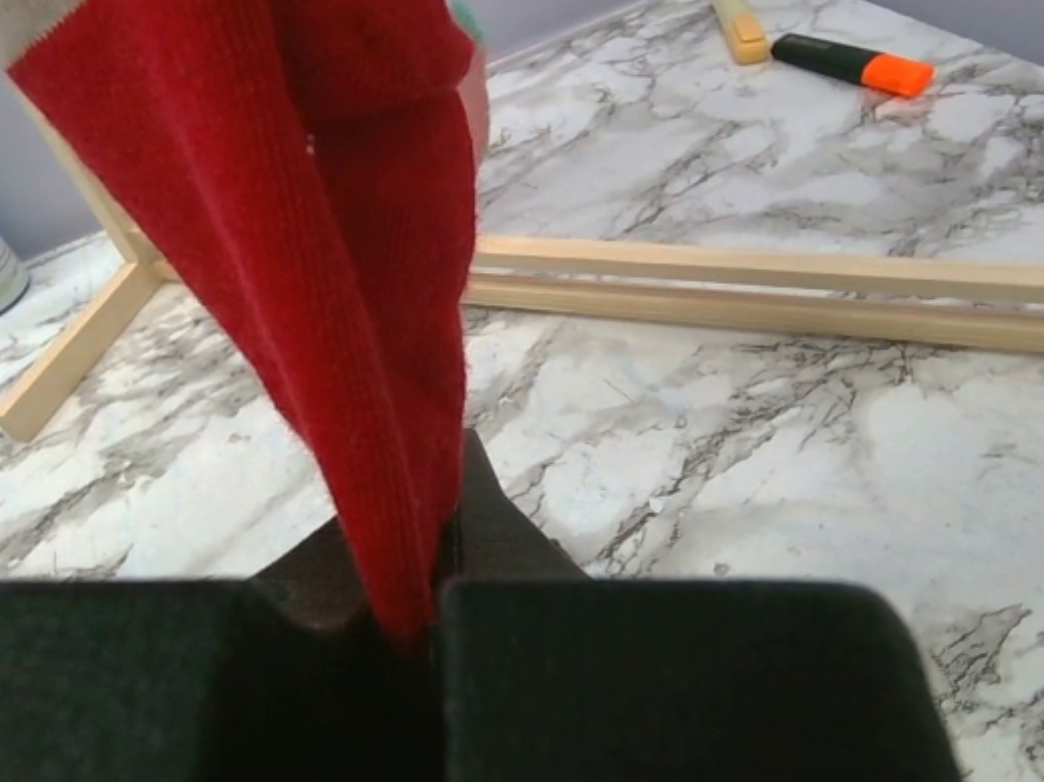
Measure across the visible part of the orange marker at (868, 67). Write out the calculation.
Physical size ≈ 10.6 cm
Opposite edges: (774, 42), (928, 83)
Apparent size = √((928 - 774)² + (83 - 42)²) = 159 px
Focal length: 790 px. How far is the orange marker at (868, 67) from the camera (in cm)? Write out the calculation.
Distance = focal length × physical size / apparent size = 790 × 10.6 / 159 = 52.7 cm
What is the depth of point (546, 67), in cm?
60.9
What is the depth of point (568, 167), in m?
0.509
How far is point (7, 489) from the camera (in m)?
0.407
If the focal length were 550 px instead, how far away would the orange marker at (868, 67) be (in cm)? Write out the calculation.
Distance = focal length × physical size / apparent size = 550 × 10.6 / 159 = 36.7 cm
